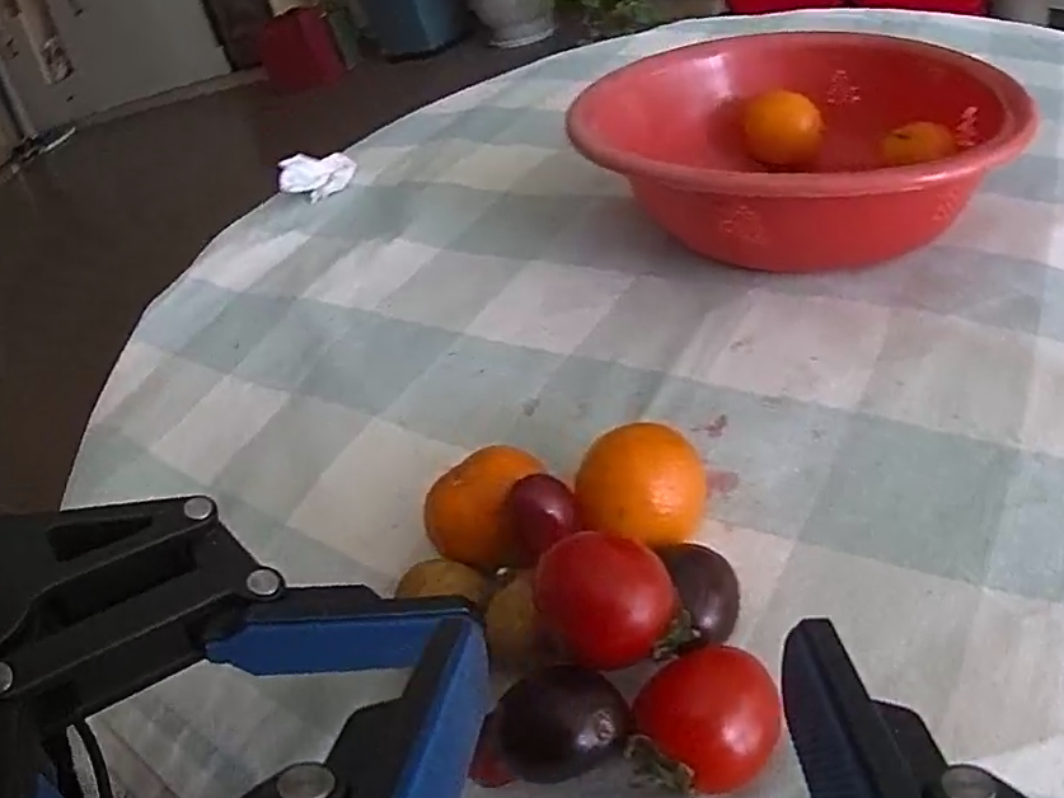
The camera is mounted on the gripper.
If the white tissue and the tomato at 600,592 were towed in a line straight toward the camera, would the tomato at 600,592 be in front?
Yes
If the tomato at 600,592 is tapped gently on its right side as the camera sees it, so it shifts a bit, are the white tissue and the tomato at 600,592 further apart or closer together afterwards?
Closer together
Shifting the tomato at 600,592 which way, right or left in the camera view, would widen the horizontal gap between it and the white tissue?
Right
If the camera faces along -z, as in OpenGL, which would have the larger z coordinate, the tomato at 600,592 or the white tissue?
The tomato
